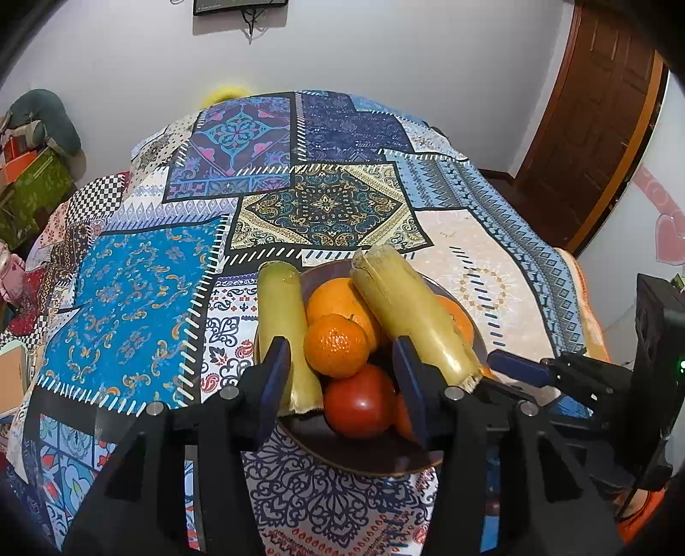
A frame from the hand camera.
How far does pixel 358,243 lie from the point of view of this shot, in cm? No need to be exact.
30 centimetres
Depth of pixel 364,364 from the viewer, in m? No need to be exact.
0.15 metres
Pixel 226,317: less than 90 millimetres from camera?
No
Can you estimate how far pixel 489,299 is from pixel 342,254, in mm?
167 millimetres
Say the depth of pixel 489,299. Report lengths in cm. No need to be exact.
25 centimetres
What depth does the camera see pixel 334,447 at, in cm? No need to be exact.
14 centimetres
